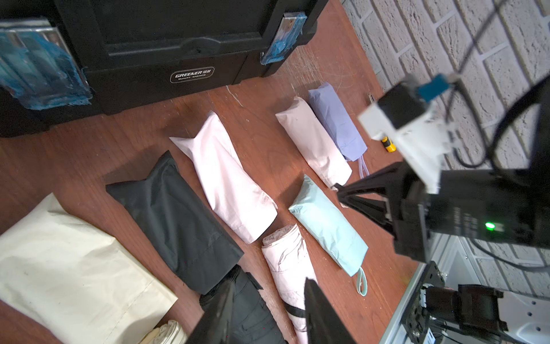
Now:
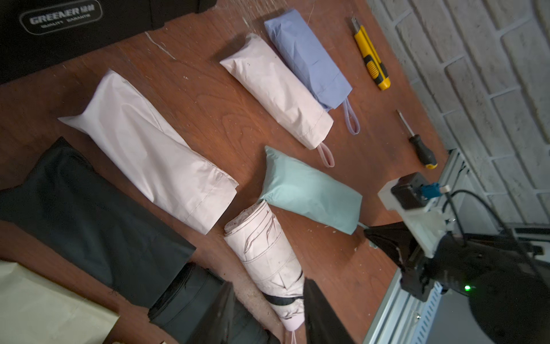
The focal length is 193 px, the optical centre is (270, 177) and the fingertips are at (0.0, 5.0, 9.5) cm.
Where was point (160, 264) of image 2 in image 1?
[218, 259]
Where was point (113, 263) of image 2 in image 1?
[181, 252]
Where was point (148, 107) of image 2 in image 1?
[227, 140]
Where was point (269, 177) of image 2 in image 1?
[302, 194]
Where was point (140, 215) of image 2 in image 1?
[209, 217]
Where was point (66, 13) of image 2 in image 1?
[194, 73]
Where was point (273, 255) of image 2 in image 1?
[300, 271]
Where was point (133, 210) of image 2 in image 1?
[206, 213]
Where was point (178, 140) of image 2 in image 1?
[241, 166]
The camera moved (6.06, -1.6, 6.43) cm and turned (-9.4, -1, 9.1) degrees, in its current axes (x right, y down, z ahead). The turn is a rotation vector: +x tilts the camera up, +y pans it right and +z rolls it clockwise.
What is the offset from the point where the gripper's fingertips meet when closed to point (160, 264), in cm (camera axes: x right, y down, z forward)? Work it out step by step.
In image 1: (218, 259)
Lens distortion: small
Without the rotation = (218, 259) rotated by (9.4, 1, -9.1) degrees = (235, 230)
Parallax in x = 235 - 160 = 75 px
Pixels from centre = 235 - 270 = -35 px
Depth = (focal length * move right - pixels from centre * move ahead) / parallax = (193 * 6.06 - (-35) * 6.43) / 75 = (1169.58 - (-225.05)) / 75 = 1394.63 / 75 = 18.6 cm
Right of the camera: about -10.6 cm
Down from the camera: about 7.9 cm
From the fingertips = (right, down, depth) - fingertips = (-10.6, 7.9, 18.6) - (0.0, 5.0, 9.5) = (-10.6, 2.9, 9.1) cm
Would the fingertips close on that exact spot? no
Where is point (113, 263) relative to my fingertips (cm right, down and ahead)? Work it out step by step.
In image 1: (181, 252)
Lens distortion: small
Without the rotation = (181, 252) rotated by (9.4, 1, -9.1) degrees = (199, 229)
Parallax in x = 199 - 113 = 86 px
Pixels from centre = 199 - 270 = -71 px
Depth = (focal length * move right - pixels from centre * move ahead) / parallax = (193 * 6.06 - (-71) * 6.43) / 86 = (1169.58 - (-456.53)) / 86 = 1626.11 / 86 = 18.9 cm
Right of the camera: about -15.5 cm
Down from the camera: about 7.9 cm
From the fingertips = (right, down, depth) - fingertips = (-15.5, 7.9, 18.9) - (0.0, 5.0, 9.5) = (-15.5, 2.9, 9.4) cm
Would the fingertips close on that exact spot? no
